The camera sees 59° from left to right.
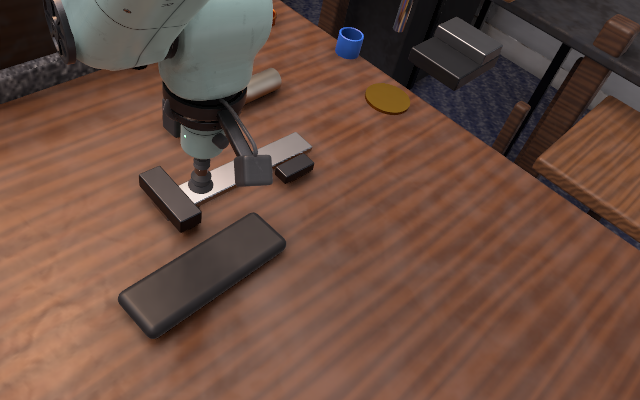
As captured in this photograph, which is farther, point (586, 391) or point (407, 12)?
point (407, 12)

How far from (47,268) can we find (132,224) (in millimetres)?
96

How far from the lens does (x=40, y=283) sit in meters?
0.551

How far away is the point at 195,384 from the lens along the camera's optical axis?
1.687 ft

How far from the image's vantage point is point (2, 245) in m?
0.571

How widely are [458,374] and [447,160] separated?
0.322 m

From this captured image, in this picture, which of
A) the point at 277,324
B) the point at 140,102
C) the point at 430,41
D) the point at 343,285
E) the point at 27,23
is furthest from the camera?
the point at 430,41

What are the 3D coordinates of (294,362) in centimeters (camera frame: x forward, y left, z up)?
(54.7, 2.5, -15.7)

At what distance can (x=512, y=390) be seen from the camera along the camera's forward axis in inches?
22.49

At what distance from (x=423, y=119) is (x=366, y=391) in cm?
44.4

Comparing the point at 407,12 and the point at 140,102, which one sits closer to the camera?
the point at 140,102

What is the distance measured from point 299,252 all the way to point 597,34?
1.163 metres

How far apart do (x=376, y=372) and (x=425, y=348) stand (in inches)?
2.47

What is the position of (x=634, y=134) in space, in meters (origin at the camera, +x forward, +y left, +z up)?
(1.384, -0.771, 0.160)

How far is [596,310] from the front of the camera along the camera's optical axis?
662 mm

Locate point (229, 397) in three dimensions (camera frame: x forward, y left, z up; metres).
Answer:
(0.512, 0.082, -0.179)

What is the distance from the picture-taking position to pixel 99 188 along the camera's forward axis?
643 mm

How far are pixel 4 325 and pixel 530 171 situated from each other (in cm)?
146.6

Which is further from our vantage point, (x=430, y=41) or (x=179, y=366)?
(x=430, y=41)

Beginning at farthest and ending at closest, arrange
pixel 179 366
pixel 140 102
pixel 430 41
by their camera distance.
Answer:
1. pixel 430 41
2. pixel 140 102
3. pixel 179 366

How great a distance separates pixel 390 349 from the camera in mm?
576

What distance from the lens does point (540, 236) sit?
2.383 feet

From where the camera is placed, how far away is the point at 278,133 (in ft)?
2.502
